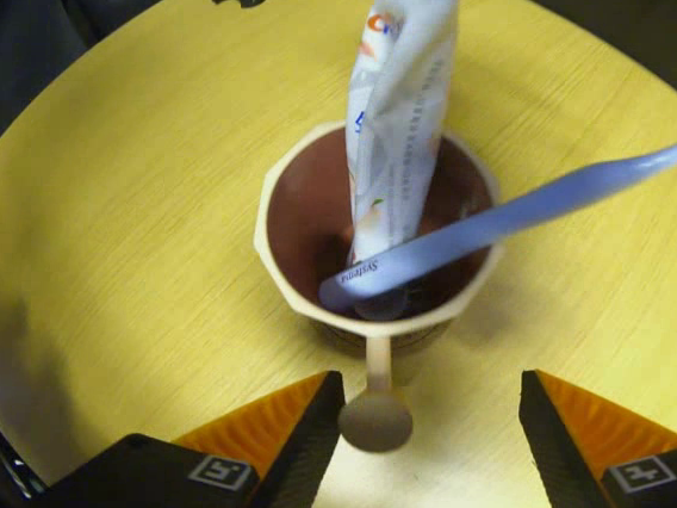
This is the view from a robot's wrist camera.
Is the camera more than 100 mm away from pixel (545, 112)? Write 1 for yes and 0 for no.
1
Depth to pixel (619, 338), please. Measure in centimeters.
17.5 cm
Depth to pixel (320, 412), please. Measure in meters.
0.123 m
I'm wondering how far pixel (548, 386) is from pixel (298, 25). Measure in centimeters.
33.3 cm
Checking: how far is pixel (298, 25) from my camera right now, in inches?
10.5 in
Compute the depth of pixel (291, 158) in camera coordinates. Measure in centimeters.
11.5 cm
